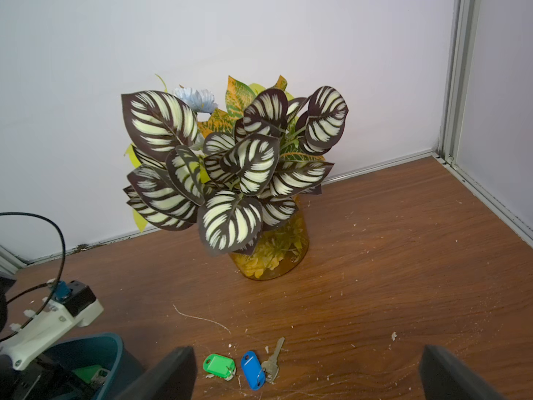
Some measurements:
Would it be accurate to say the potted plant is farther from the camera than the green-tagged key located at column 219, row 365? No.
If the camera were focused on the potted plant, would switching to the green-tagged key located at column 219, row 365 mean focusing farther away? Yes.
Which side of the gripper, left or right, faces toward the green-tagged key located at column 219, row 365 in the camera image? Left.
